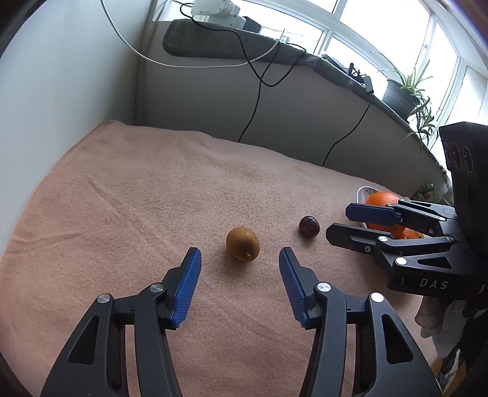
The real-world width of the brown egg-shaped fruit at pixel column 243, row 242 is close to 3.0 cm.
The pink blanket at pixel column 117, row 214 appears at a camera distance of 14.6 cm.
From where the picture was taken, the brown egg-shaped fruit at pixel column 243, row 242 is about 14.4 cm away.
